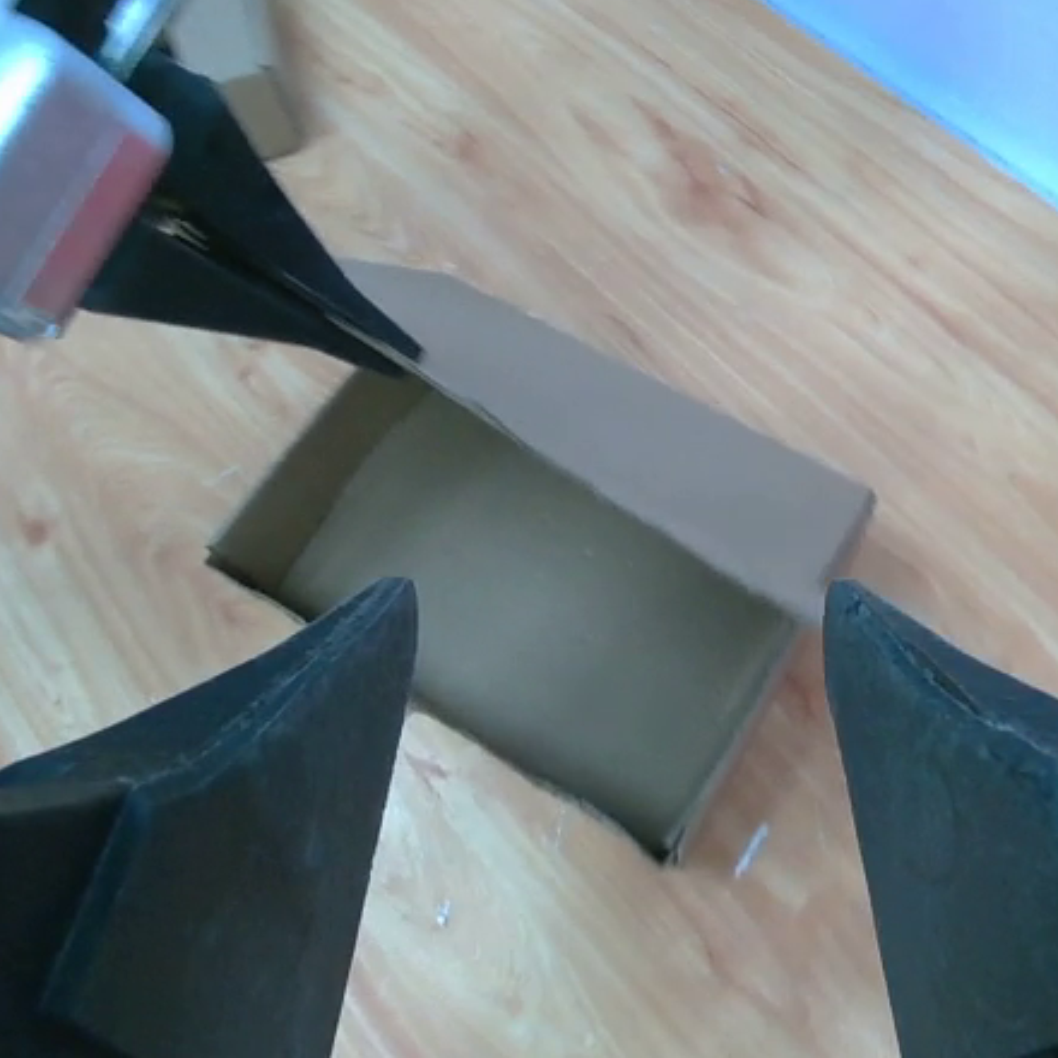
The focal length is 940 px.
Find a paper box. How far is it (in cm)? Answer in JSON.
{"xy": [619, 554], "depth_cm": 49.9}
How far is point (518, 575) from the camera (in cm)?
49.6
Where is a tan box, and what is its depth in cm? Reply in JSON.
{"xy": [224, 30], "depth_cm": 58.6}
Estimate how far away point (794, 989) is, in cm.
40.9
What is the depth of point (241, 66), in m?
0.573
